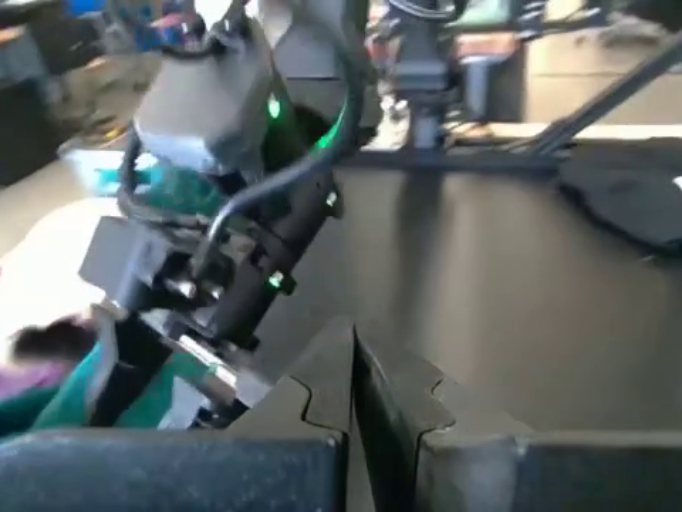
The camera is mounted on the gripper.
### How far does the camera sit from the spot at (502,169) in mm? Number only.
604

### How far does the camera sit from the spot at (442,100) in mm? Number only.
583

### How far does the camera sit from the spot at (515,171) in mm? Number only.
598

### How far does the camera sit from the spot at (483,289) in mm? Number only.
400

### How far does the camera sit from the spot at (273,398) in mm? Number only.
67

### How far does the camera sit from the spot at (397,407) in mm? Number only.
71

### Judging from the image, how far is the spot at (483,289) from the spot at (502,169) in mm? Number only.
260

